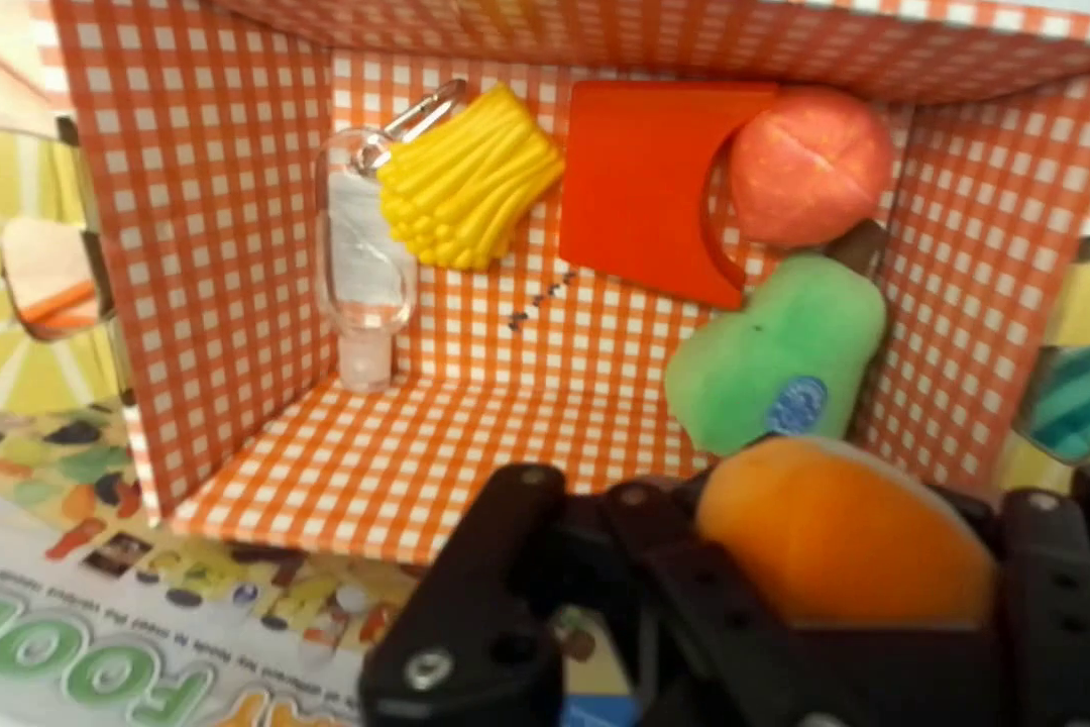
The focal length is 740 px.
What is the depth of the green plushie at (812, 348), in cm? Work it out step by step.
Real span ≈ 8.3 cm
Opposite edges: (692, 446), (880, 294)
Span in the image = sqrt((880 - 692)^2 + (446 - 294)^2) = 242 px
Distance from the camera = focal length * real span / span in the image = 740 * 8.3 / 242 = 25.4 cm
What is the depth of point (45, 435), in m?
0.28
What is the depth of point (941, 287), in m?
0.24
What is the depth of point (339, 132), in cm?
27.5
